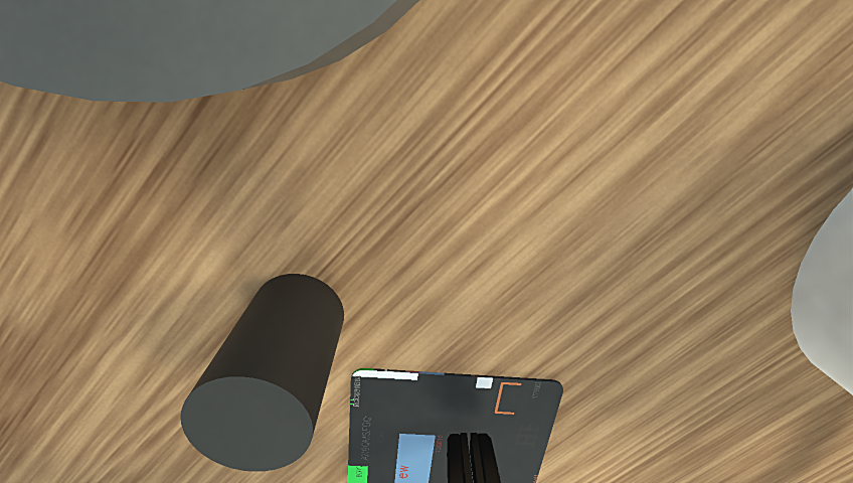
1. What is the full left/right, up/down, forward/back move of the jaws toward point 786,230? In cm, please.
6.7 cm to the right / 5.5 cm up / 0.6 cm forward.
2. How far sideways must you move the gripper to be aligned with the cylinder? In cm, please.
3.5 cm to the left.
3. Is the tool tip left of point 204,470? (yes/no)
No.
